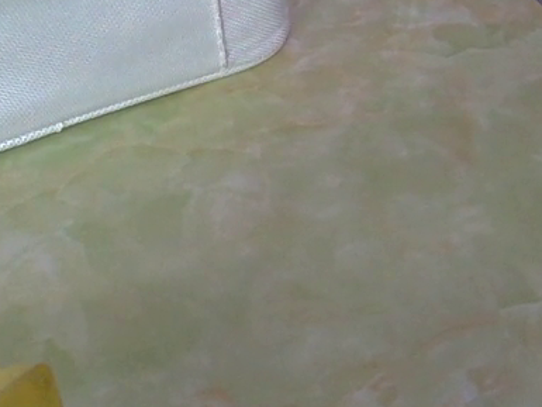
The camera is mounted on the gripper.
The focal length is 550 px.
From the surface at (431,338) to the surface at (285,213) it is 6.9cm.
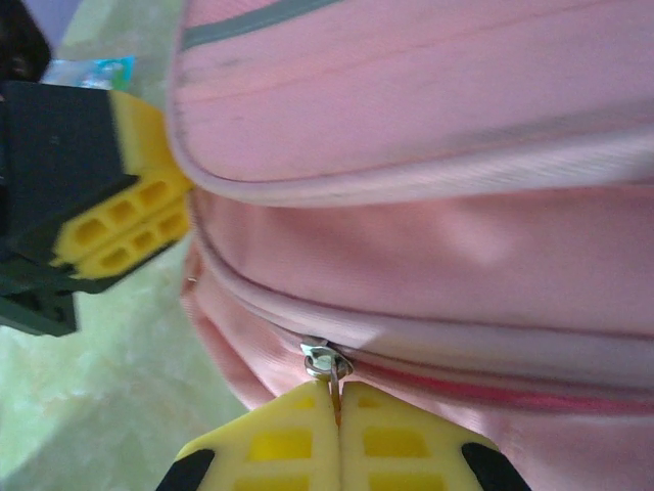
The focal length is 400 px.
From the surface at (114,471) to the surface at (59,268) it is 19.2cm.
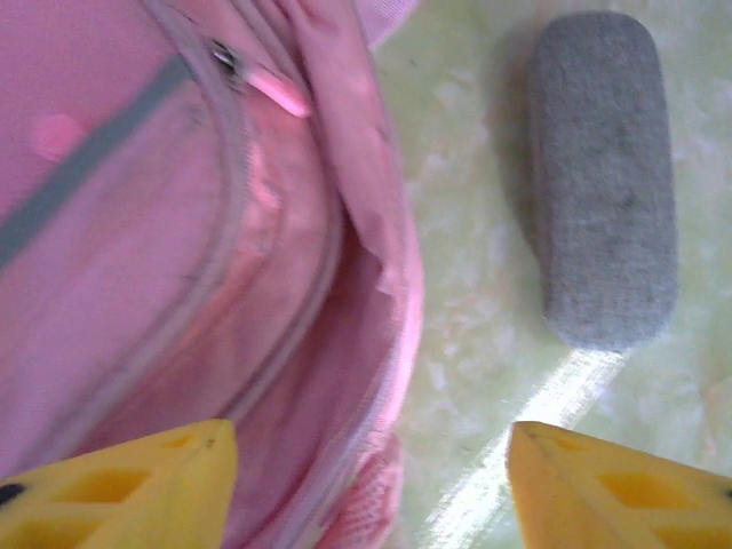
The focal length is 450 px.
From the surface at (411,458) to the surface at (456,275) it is 9.2cm.
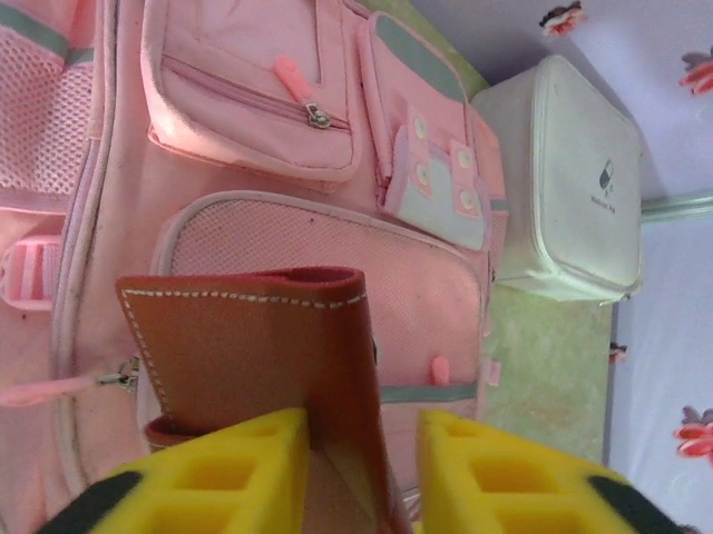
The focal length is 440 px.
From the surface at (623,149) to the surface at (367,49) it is 39.3cm.
